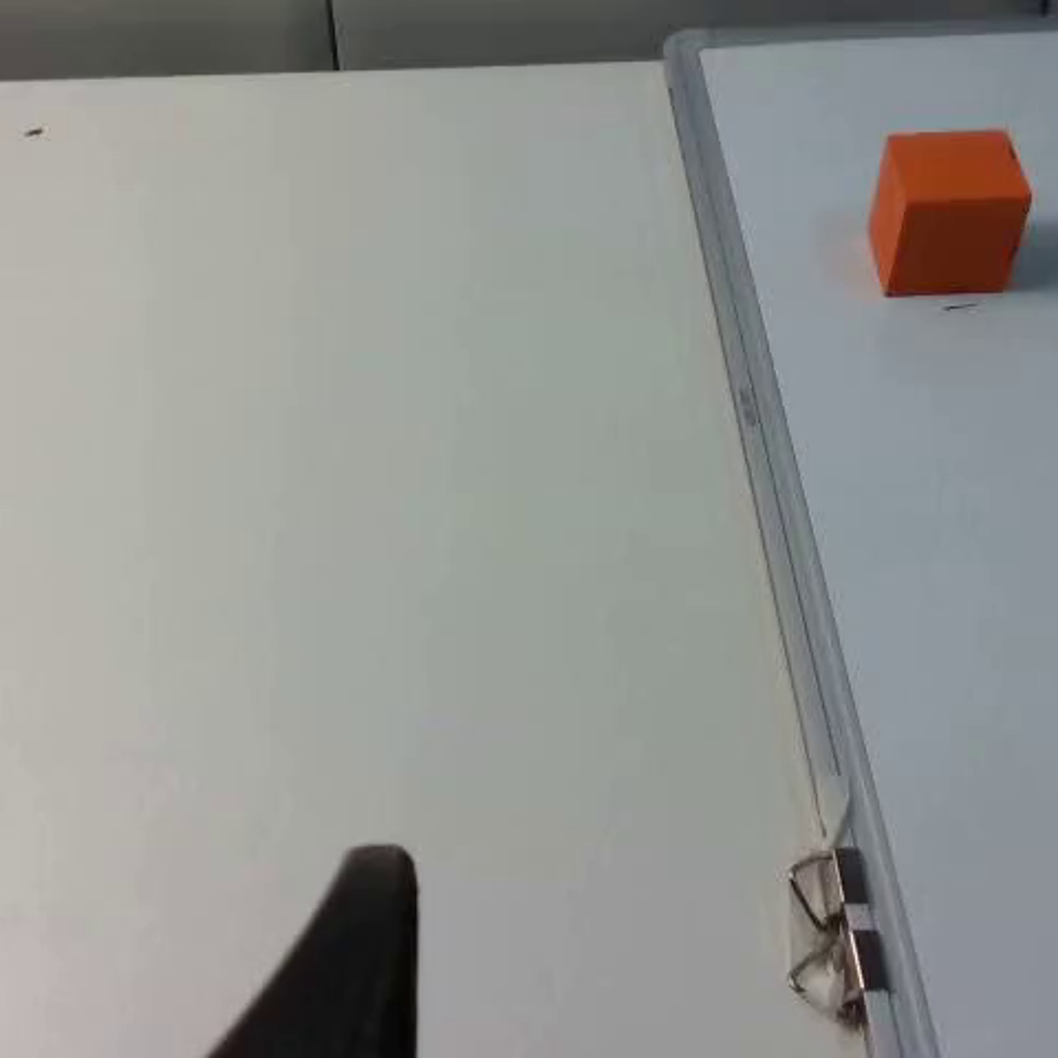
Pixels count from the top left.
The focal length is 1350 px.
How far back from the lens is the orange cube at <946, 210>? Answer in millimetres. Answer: 545 millimetres.
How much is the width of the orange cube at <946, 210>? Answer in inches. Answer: It's about 2.5 inches across.
